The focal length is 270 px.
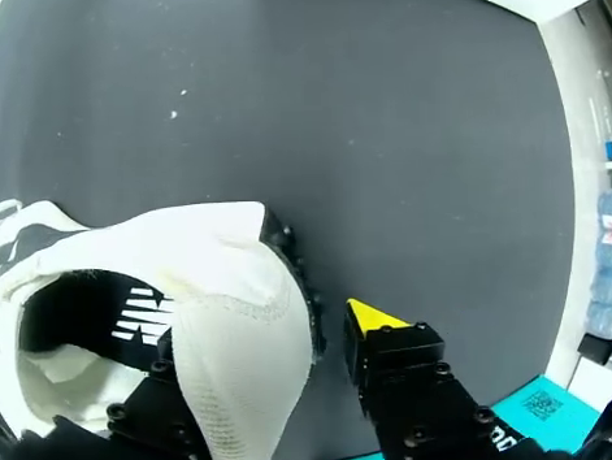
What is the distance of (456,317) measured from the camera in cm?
17.4

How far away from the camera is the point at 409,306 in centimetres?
16.8

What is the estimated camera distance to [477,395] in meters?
0.19

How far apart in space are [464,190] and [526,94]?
4.98 inches

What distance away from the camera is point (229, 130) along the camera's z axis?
144 millimetres

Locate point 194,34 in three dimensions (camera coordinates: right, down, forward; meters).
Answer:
(-0.072, -0.123, 0.133)

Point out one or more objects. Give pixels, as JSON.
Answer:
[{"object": "heel wall", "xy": [237, 352]}]

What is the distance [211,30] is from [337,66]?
0.09 m

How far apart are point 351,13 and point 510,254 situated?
0.21 meters

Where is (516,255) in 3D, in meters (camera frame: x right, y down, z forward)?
(0.170, 0.025, 0.175)

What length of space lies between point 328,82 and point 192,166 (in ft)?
0.31

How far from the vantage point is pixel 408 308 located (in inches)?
6.61

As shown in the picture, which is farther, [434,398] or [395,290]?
[395,290]

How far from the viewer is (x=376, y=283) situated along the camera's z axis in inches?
6.42

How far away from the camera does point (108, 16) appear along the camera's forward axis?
4.72 inches

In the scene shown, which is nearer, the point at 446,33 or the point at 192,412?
the point at 192,412

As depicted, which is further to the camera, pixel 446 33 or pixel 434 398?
pixel 446 33

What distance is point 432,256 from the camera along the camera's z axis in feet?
0.54
